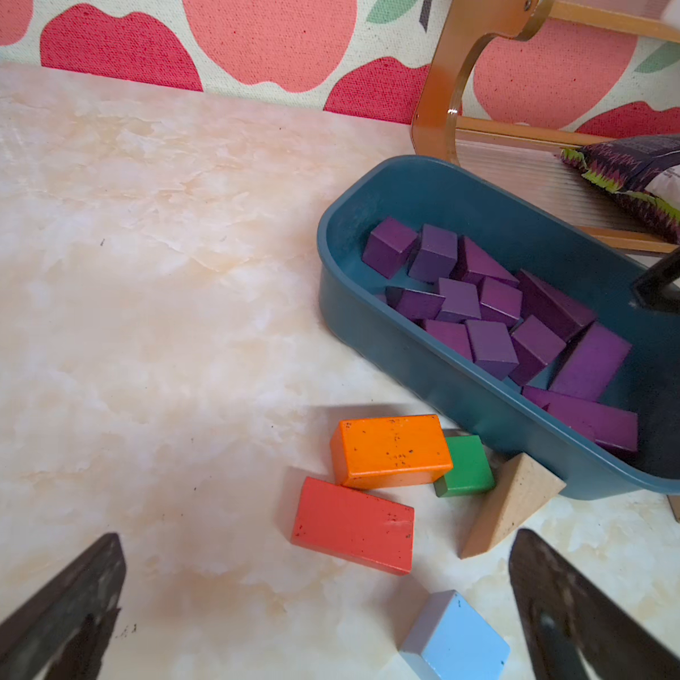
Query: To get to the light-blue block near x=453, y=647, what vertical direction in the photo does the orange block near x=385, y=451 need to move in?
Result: down
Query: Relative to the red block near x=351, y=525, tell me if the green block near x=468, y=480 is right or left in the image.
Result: right
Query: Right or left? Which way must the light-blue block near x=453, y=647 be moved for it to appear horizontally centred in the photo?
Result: left
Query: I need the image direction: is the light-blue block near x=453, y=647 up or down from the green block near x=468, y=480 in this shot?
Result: down
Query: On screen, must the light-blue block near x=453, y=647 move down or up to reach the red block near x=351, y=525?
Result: up
